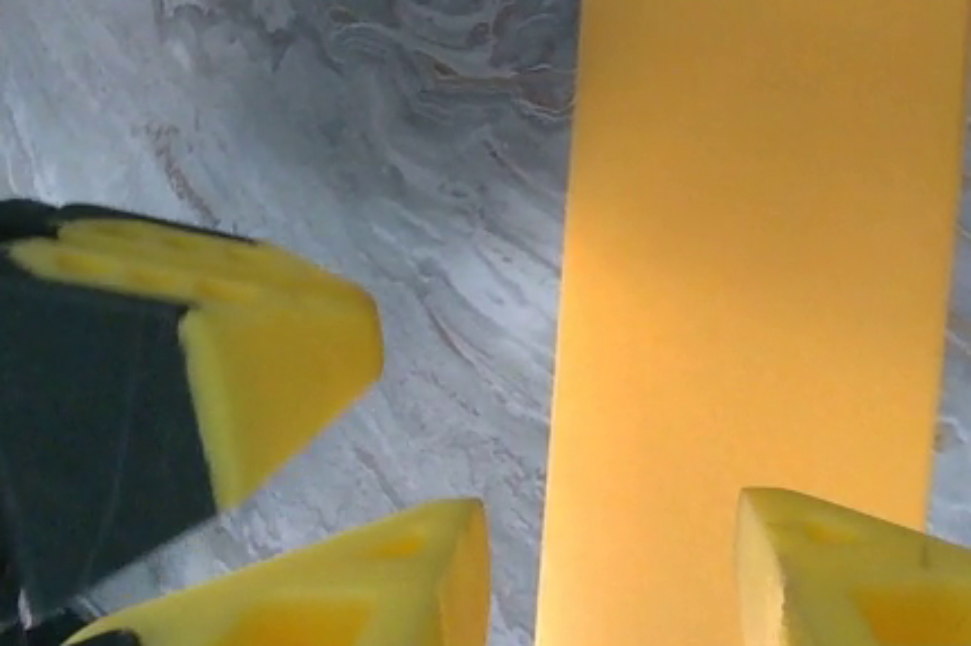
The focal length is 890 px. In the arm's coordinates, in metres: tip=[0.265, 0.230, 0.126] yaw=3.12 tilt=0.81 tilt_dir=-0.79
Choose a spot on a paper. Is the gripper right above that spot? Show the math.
Paper: at (759, 292)
Where the gripper would land: (936, 406)
Gap right in the picture ≈ -0.039 m
Gap up in the picture ≈ 0.024 m
Picture right, in the arm's axes = (cos(yaw), sin(yaw)) = (cos(3.12), sin(3.12)) = (-1.000, 0.022)
Picture up, in the arm's axes = (-sin(yaw), cos(yaw)) = (-0.022, -1.000)
Move = gap right × picture right + gap up × picture up = -0.039 × (-1.000, 0.022) + 0.024 × (-0.022, -1.000) = (0.038, -0.025) m
New position = tip + move = (0.265, 0.230) + (0.038, -0.025) = (0.303, 0.205) m
Length of the move = √(0.038² + (-0.025)²) = 0.045 m
Lined up (within 0.02 m)? 0.045 ≥ 0.02, so no
